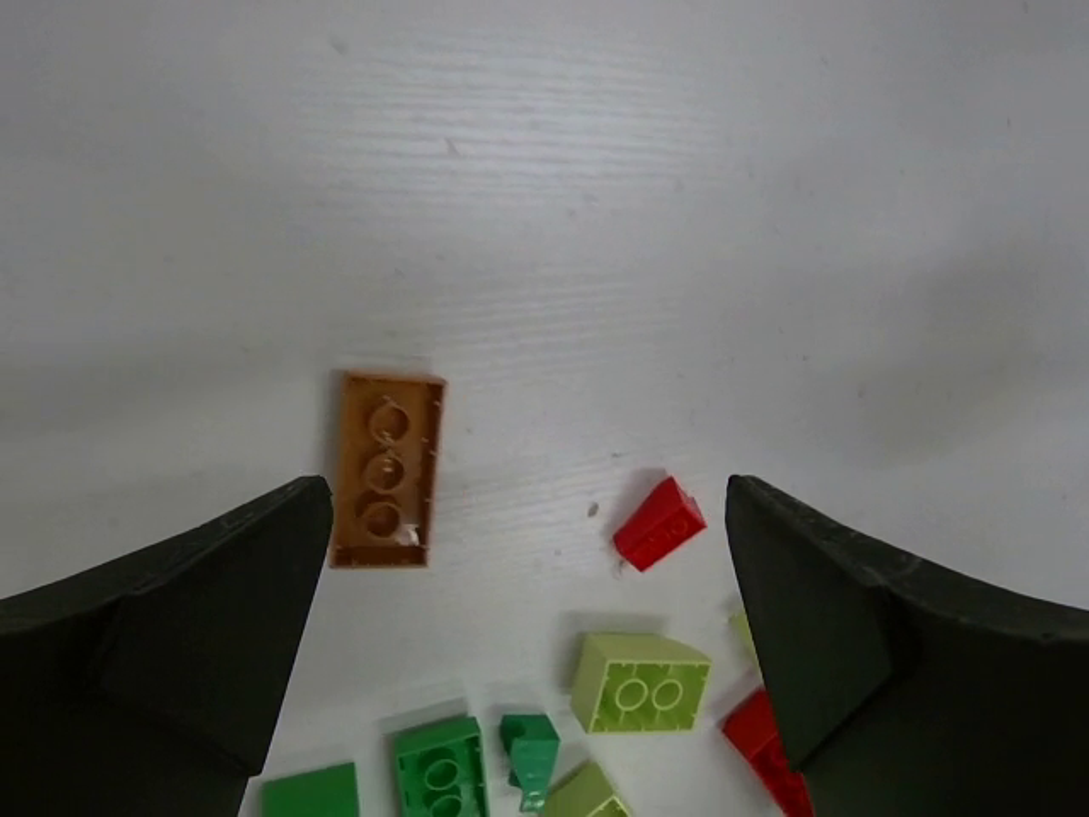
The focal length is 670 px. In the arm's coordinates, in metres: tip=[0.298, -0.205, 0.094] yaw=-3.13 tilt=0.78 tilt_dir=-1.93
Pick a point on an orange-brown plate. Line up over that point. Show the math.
Orange-brown plate: pixel (387, 468)
Going straight down, the gripper lands at: (451, 425)
Offset right in the picture: about -0.022 m
Offset up in the picture: about -0.012 m
Picture right, in the arm's axes = (cos(yaw), sin(yaw)) = (cos(-3.13), sin(-3.13)) = (-1.000, -0.012)
Picture up, in the arm's axes = (-sin(yaw), cos(yaw)) = (0.012, -1.000)
Move = offset right * picture right + offset up * picture up = -0.022 * (-1.000, -0.012) + (-0.012) * (0.012, -1.000) = (0.022, 0.012) m
Goal = tip + move = (0.298, -0.205) + (0.022, 0.012) = (0.320, -0.193) m
Distance to move = sqrt(0.022^2 + 0.012^2) = 0.025 m
Lined up before the move (within 0.02 m)? 0.025 >= 0.02, so no
